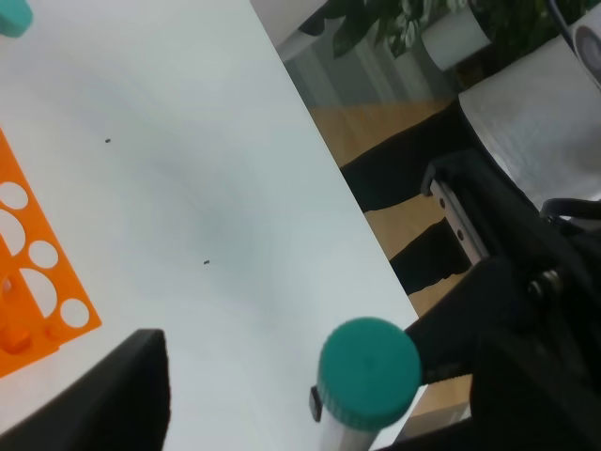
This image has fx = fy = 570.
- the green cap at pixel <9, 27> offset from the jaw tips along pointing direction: 30.6 cm
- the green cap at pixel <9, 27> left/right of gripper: left
